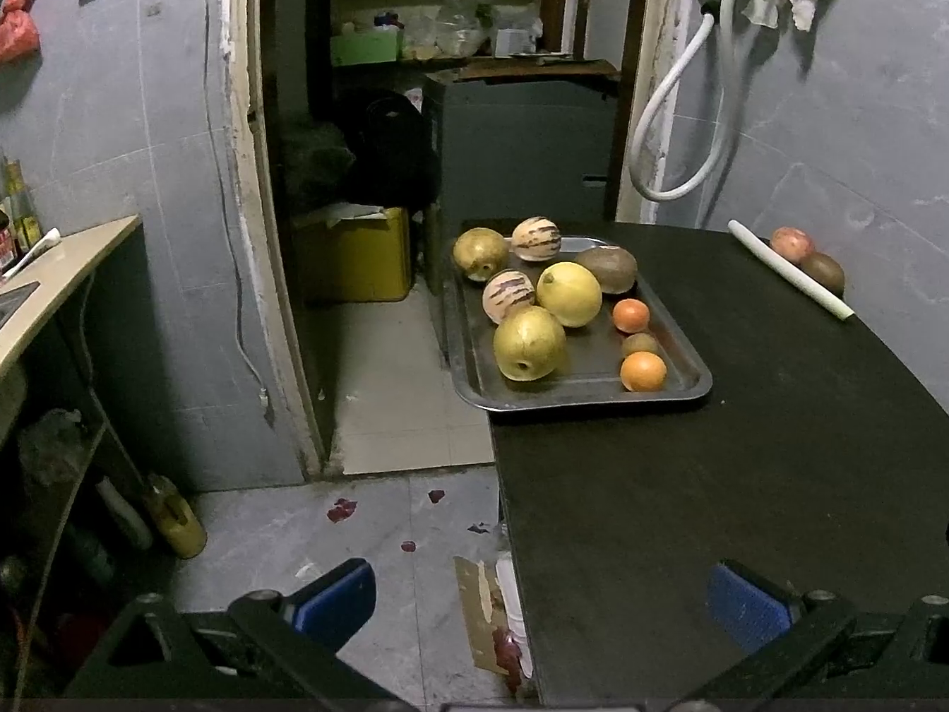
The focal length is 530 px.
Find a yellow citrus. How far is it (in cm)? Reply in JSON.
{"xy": [570, 294], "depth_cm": 43.0}
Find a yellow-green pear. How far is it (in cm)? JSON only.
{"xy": [529, 342], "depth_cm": 37.2}
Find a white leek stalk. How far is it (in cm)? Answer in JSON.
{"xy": [791, 269], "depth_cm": 59.8}
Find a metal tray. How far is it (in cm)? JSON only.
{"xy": [692, 388], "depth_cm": 40.0}
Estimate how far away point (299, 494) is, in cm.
120.4
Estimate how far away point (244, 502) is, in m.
1.165
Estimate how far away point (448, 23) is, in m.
1.496
